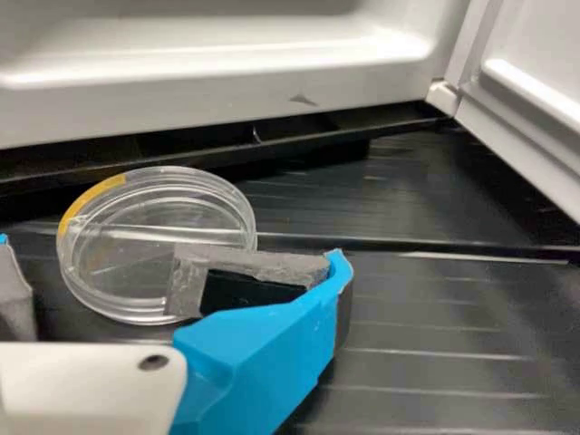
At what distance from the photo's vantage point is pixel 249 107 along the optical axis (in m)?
0.267

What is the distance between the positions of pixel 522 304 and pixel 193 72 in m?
0.228

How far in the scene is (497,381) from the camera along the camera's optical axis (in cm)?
18.4

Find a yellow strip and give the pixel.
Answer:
[90,194]

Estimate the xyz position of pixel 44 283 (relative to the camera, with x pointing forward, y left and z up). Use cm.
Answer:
(20.6, 12.1, -3.3)

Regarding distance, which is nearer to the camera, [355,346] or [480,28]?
[355,346]

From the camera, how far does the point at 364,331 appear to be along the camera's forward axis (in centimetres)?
20.1

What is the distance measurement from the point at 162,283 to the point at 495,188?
24.5cm

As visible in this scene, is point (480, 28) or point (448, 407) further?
point (480, 28)

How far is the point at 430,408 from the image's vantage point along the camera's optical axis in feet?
0.564

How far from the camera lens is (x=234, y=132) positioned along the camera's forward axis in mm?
276

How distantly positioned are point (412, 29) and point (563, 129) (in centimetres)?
13.3

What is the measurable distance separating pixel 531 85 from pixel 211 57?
7.52 inches

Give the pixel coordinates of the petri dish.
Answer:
(136, 236)

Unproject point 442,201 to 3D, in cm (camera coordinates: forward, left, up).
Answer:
(28.9, -11.1, 1.2)

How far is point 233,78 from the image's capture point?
25.3cm

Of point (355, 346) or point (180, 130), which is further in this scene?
point (180, 130)

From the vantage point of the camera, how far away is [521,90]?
0.231 m

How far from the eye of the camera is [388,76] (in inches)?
11.60
